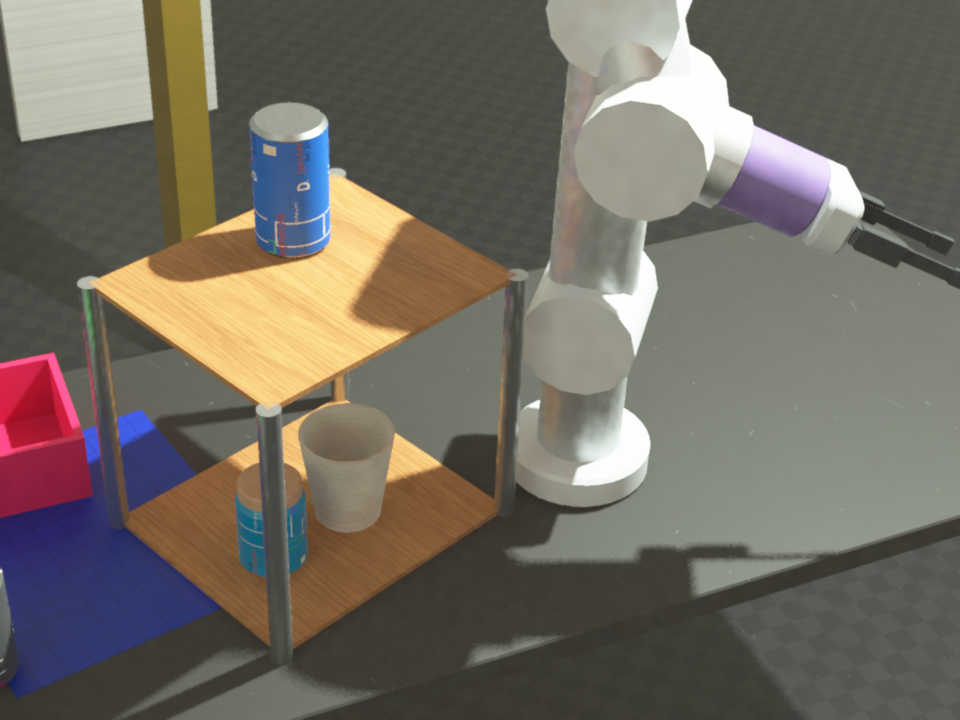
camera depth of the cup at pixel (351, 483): 150 cm
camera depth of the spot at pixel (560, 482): 158 cm
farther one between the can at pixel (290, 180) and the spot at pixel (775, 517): the spot at pixel (775, 517)
